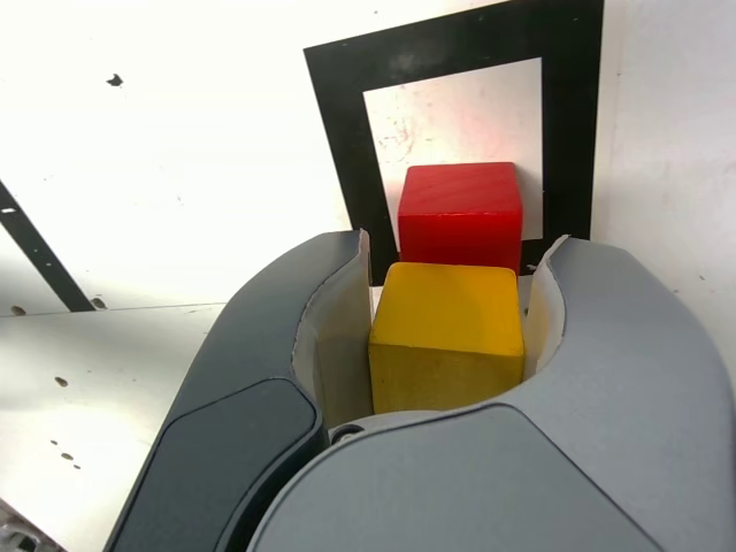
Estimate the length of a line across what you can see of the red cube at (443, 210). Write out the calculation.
Actual size ≈ 4.0 cm
Edges: (399, 207), (523, 218)
Size in pixels = sqrt((523 - 399)^2 + (218 - 207)^2) = 124 px
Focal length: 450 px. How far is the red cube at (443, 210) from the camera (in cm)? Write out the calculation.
Depth = focal length * actual size / size in pixels = 450 * 4.0 / 124 = 14.5 cm
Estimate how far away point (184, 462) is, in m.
0.064
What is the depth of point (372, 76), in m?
0.160
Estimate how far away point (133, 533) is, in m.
0.057
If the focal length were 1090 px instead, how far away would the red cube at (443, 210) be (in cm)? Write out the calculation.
Depth = focal length * actual size / size in pixels = 1090 * 4.0 / 124 = 35.2 cm
